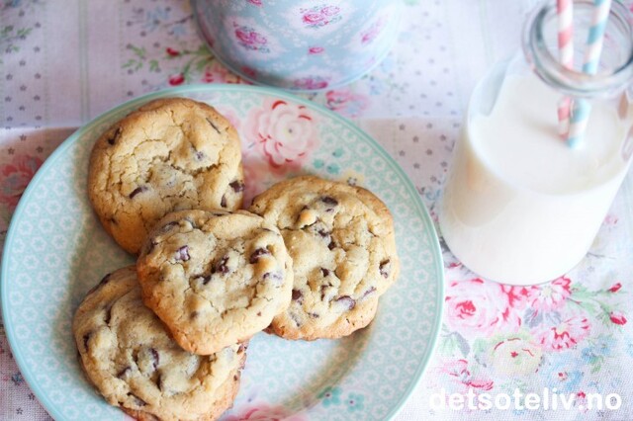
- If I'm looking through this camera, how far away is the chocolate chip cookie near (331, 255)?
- 545 mm.
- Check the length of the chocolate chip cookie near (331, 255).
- 72 mm.
